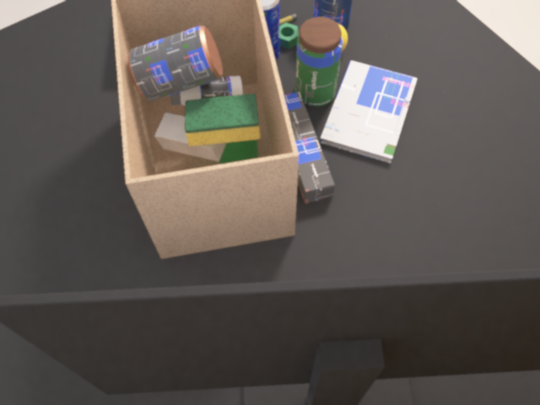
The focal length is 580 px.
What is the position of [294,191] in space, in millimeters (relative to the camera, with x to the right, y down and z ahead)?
(32, -14, 748)

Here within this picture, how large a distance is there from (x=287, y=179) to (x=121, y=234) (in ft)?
0.98

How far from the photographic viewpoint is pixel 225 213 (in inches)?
30.17

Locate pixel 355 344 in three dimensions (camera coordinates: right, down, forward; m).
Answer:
(0.076, 0.125, 0.508)

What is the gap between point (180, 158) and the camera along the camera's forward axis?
3.055 ft

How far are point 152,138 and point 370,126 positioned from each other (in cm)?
35.8

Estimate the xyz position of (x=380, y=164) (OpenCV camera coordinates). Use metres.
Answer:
(0.177, -0.062, 0.924)

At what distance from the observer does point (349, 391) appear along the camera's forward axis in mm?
590

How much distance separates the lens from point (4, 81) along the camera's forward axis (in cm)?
101.5

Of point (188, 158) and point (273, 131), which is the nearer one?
point (273, 131)

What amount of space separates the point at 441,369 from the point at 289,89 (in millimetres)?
545

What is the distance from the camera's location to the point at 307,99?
3.154ft

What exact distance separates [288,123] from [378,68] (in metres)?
0.37

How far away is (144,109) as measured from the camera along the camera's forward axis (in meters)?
0.92

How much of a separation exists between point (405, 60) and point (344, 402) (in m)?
0.63

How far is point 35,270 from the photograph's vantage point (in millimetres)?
847

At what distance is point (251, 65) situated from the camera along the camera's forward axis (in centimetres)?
95.9

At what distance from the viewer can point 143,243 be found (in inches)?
34.05

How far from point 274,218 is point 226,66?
296mm
